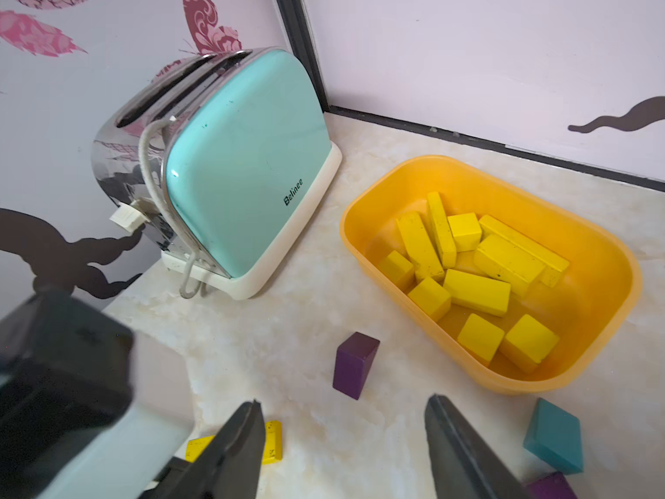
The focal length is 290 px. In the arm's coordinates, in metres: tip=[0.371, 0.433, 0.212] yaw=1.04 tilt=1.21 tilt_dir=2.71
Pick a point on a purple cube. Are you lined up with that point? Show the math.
Purple cube: pixel (356, 351)
Spot straight below the gripper: (400, 485)
Error right in the image ≈ -0.029 m
Error up in the image ≈ 0.094 m
Image right, in the arm's axes = (cos(yaw), sin(yaw)) = (cos(1.04), sin(1.04)) = (0.506, 0.862)
Image up, in the arm's axes = (-sin(yaw), cos(yaw)) = (-0.862, 0.506)
Move = error right · image right + error up · image up = -0.029 · (0.506, 0.862) + 0.094 · (-0.862, 0.506) = (-0.096, 0.023) m
Target = tip + move = (0.371, 0.433) + (-0.096, 0.023) = (0.275, 0.456) m
Length of the move = √((-0.096)² + 0.023²) = 0.099 m
Lined up (within 0.02 m)? 0.099 ≥ 0.02, so no
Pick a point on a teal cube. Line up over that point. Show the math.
Teal cube: pixel (552, 438)
Spot straight below the gripper: (400, 485)
Error right in the image ≈ 0.112 m
Error up in the image ≈ 0.021 m
Image right, in the arm's axes = (cos(yaw), sin(yaw)) = (cos(1.04), sin(1.04)) = (0.506, 0.862)
Image up, in the arm's axes = (-sin(yaw), cos(yaw)) = (-0.862, 0.506)
Move = error right · image right + error up · image up = 0.112 · (0.506, 0.862) + 0.021 · (-0.862, 0.506) = (0.039, 0.107) m
Target = tip + move = (0.371, 0.433) + (0.039, 0.107) = (0.410, 0.540) m
Length of the move = √(0.039² + 0.107²) = 0.114 m
Already lined up (within 0.02 m)? 0.114 ≥ 0.02, so no
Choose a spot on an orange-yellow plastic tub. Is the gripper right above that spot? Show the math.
Orange-yellow plastic tub: pixel (584, 309)
Spot straight below the gripper: (400, 485)
Error right in the image ≈ 0.186 m
Error up in the image ≈ 0.120 m
Image right, in the arm's axes = (cos(yaw), sin(yaw)) = (cos(1.04), sin(1.04)) = (0.506, 0.862)
Image up, in the arm's axes = (-sin(yaw), cos(yaw)) = (-0.862, 0.506)
Move = error right · image right + error up · image up = 0.186 · (0.506, 0.862) + 0.120 · (-0.862, 0.506) = (-0.009, 0.221) m
Target = tip + move = (0.371, 0.433) + (-0.009, 0.221) = (0.362, 0.654) m
Length of the move = √((-0.009)² + 0.221²) = 0.221 m
Lined up (within 0.02 m)? 0.221 ≥ 0.02, so no
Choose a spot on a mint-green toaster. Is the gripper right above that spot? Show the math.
Mint-green toaster: pixel (223, 128)
Spot straight below the gripper: (400, 485)
Error right in the image ≈ -0.126 m
Error up in the image ≈ 0.244 m
Image right, in the arm's axes = (cos(yaw), sin(yaw)) = (cos(1.04), sin(1.04)) = (0.506, 0.862)
Image up, in the arm's axes = (-sin(yaw), cos(yaw)) = (-0.862, 0.506)
Move = error right · image right + error up · image up = -0.126 · (0.506, 0.862) + 0.244 · (-0.862, 0.506) = (-0.274, 0.015) m
Target = tip + move = (0.371, 0.433) + (-0.274, 0.015) = (0.097, 0.448) m
Length of the move = √((-0.274)² + 0.015²) = 0.274 m
Lined up (within 0.02 m)? 0.274 ≥ 0.02, so no
